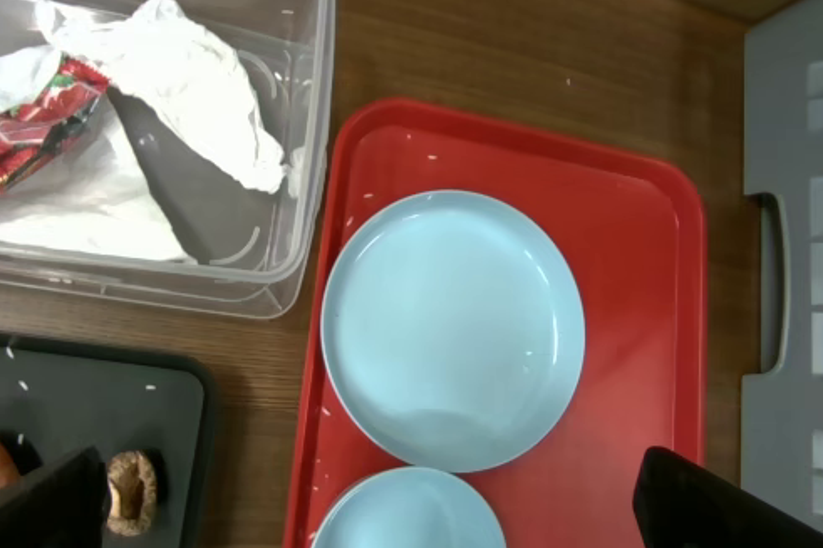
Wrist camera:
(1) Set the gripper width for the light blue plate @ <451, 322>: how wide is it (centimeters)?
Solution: 18.2 cm.
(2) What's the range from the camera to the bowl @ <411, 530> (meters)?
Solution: 0.343 m.
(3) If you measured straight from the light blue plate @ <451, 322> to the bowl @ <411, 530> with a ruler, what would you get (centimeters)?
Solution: 13.6 cm.
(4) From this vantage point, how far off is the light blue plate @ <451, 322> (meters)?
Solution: 0.374 m.
